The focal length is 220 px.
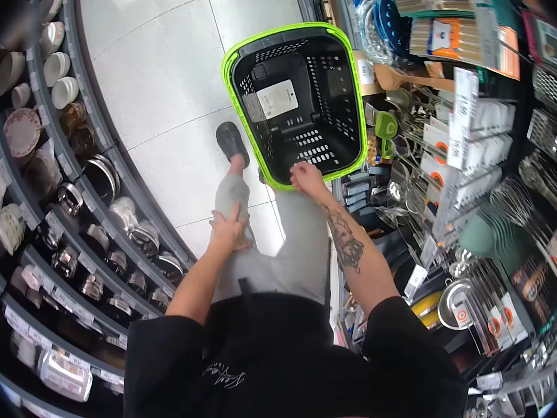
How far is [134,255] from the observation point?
91.2cm

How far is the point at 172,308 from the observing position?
0.955ft

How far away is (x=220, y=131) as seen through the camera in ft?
3.17

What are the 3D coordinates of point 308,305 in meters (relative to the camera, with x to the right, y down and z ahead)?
(0.078, 0.258, 0.532)

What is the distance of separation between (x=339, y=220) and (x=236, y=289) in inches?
11.65

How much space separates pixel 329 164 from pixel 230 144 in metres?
0.48

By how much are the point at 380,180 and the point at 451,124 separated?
853 mm

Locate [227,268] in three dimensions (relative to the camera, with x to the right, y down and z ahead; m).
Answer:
(-0.131, 0.151, 0.527)

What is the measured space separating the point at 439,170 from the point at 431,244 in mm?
207

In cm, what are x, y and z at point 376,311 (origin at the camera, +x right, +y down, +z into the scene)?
(15.4, 16.2, 28.6)

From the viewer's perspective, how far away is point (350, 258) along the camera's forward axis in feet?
1.26

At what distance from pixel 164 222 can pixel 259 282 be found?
3.021 ft

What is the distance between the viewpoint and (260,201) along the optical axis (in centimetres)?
128.5

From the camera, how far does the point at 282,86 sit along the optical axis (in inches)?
32.87

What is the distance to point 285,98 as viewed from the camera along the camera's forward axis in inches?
34.64

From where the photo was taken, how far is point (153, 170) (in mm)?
1062

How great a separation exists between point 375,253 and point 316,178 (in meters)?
0.26

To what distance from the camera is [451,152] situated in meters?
0.29
